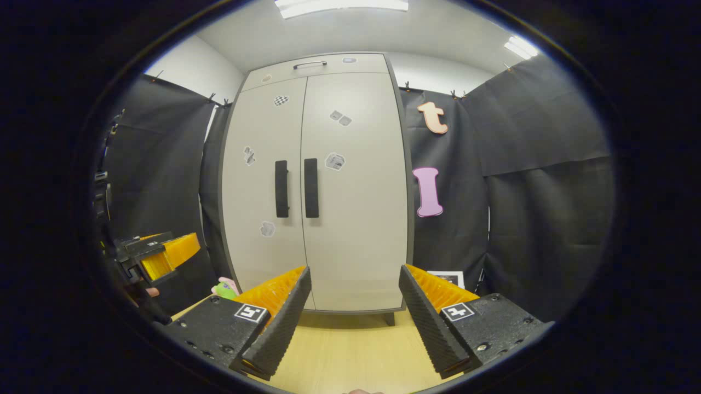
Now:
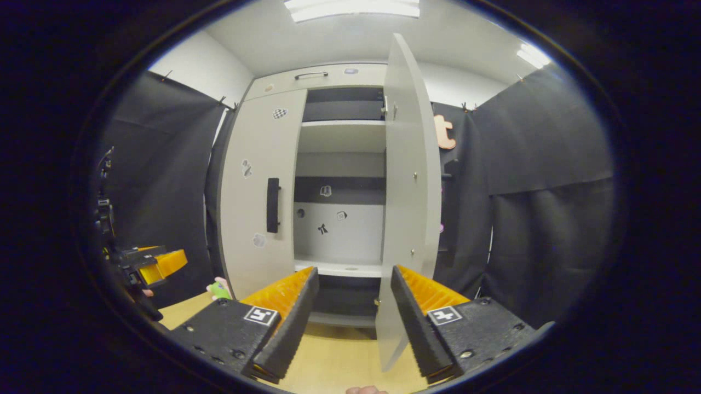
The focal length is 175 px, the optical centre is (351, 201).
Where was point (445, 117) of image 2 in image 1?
[436, 104]
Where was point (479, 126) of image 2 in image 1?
[469, 111]
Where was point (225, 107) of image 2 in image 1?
[215, 104]
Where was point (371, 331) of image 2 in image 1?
[385, 317]
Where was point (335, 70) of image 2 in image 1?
[333, 60]
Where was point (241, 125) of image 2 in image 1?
[240, 114]
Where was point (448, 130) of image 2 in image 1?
[439, 116]
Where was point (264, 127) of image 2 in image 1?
[265, 114]
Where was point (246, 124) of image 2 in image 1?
[245, 113]
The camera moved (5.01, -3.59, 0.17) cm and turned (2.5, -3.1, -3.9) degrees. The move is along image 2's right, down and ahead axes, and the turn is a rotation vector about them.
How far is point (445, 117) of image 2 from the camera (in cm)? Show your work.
In image 1: (436, 104)
Lens distortion: too large to triangulate
Estimated depth ≈ 93.5 cm
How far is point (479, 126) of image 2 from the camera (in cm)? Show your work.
In image 1: (469, 111)
Lens distortion: too large to triangulate
Estimated depth ≈ 88.0 cm
